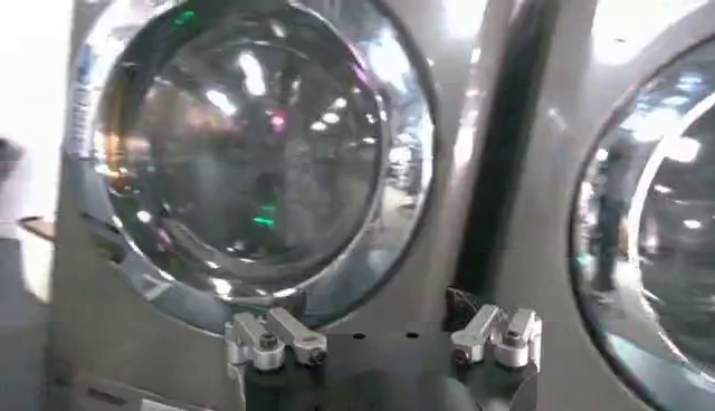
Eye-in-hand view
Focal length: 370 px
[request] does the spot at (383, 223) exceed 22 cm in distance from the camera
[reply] yes
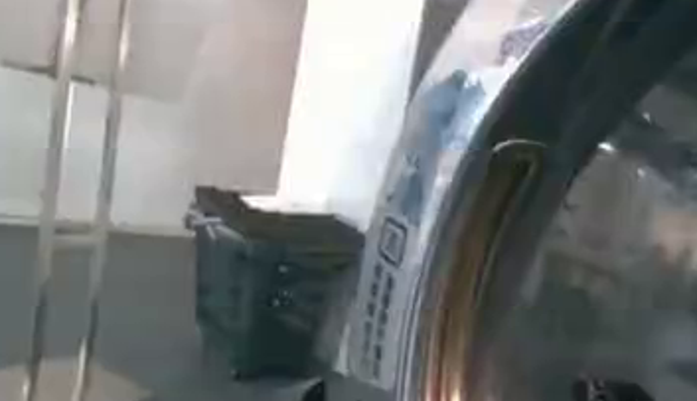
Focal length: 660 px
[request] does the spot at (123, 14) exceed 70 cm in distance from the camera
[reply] yes
